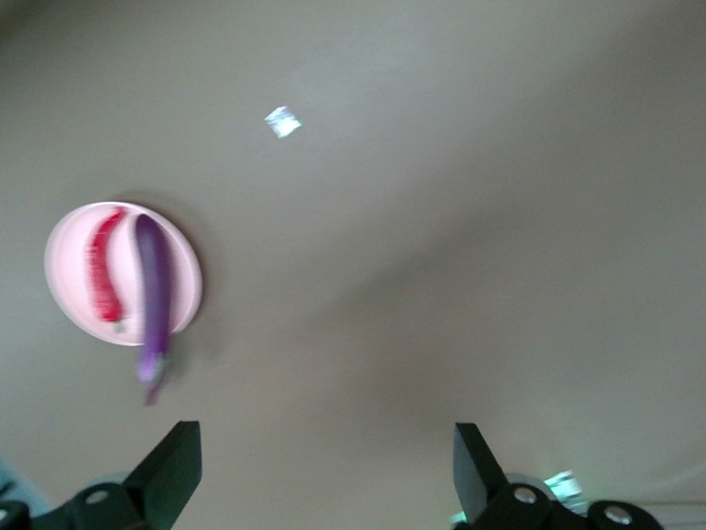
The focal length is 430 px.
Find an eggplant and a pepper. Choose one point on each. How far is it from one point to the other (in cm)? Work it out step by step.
Eggplant: at (152, 245), depth ≈ 53.0 cm
Pepper: at (106, 303), depth ≈ 56.9 cm
Difference across the image ≈ 11.1 cm
Depth difference = 56.9 − 53.0 = 3.9 cm
Total distance = √(difference across the image² + depth difference²) = √(11.1² + 3.9²) = 11.8 cm
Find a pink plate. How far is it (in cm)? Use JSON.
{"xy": [70, 240], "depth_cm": 56.1}
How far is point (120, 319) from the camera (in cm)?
58.9
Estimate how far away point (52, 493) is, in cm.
70.5
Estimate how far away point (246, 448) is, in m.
0.658
